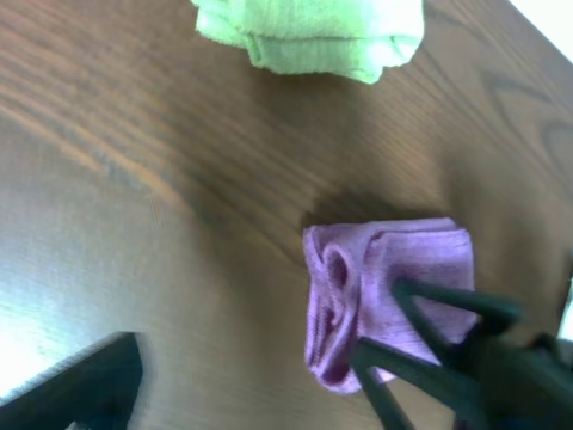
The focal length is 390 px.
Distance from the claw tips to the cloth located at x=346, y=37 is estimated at 0.240m.
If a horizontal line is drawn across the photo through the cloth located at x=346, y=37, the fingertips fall below it.
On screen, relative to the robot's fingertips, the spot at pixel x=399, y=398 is lower.
